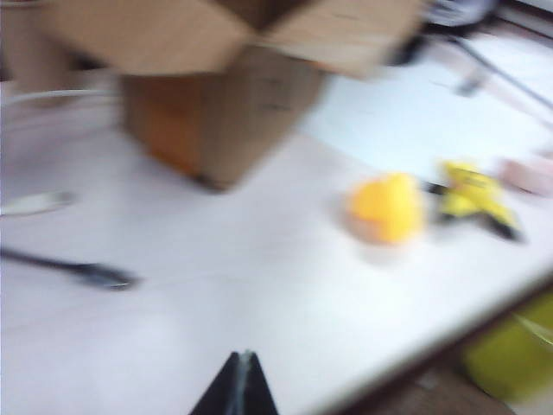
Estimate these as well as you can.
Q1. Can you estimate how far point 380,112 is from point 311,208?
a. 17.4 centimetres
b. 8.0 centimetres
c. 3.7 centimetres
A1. a

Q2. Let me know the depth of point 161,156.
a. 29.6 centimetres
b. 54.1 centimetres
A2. a

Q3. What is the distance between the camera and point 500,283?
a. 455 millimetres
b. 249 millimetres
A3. b

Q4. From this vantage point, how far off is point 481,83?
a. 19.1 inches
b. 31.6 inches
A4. a

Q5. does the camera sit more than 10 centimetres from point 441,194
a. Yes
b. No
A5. a

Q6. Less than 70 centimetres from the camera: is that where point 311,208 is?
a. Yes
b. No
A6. a

